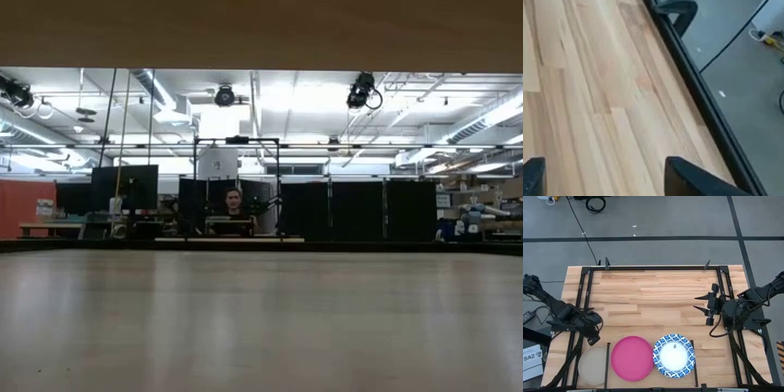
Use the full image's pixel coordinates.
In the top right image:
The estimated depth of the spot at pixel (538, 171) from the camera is 3.6 inches.
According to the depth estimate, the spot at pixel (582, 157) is 18.2 inches from the camera.
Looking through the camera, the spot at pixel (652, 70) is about 25.6 inches away.
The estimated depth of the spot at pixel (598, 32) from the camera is 25.6 inches.
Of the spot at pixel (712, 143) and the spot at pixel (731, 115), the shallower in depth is the spot at pixel (712, 143).
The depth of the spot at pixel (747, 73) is 101.7 inches.
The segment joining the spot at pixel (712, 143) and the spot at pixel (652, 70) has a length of 6.0 inches.
